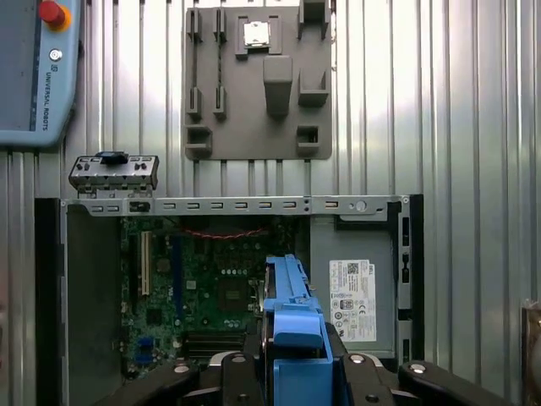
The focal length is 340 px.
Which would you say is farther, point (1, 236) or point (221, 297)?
point (1, 236)

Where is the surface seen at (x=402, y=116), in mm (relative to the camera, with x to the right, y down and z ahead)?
(188, -130, 474)

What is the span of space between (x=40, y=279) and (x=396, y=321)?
0.33m

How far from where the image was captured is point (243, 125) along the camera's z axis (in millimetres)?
472

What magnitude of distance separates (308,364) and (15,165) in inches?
21.59

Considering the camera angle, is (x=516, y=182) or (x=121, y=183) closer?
(x=121, y=183)

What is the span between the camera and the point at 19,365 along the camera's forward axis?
1.600 feet

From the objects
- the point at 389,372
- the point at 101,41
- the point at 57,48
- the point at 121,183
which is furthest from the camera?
the point at 101,41

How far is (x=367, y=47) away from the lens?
477 millimetres

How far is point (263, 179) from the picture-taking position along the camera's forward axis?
47.6 centimetres

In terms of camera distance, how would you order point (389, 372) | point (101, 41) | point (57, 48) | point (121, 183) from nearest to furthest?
1. point (389, 372)
2. point (121, 183)
3. point (57, 48)
4. point (101, 41)

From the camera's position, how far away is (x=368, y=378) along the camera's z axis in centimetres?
10.0

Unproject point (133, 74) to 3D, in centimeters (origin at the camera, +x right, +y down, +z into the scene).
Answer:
(-19.9, -19.5, 48.5)

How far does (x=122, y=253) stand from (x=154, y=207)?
0.20 meters

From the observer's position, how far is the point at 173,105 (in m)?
0.48

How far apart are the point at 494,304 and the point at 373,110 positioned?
0.32m

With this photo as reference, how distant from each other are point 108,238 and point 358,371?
0.40 metres

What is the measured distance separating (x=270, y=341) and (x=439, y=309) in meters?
0.43

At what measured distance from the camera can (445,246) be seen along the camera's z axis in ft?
1.54

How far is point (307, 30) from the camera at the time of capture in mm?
470

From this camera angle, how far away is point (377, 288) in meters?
0.31

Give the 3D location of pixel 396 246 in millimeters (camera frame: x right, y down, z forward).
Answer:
(116, 36, 307)

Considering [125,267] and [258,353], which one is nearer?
[258,353]
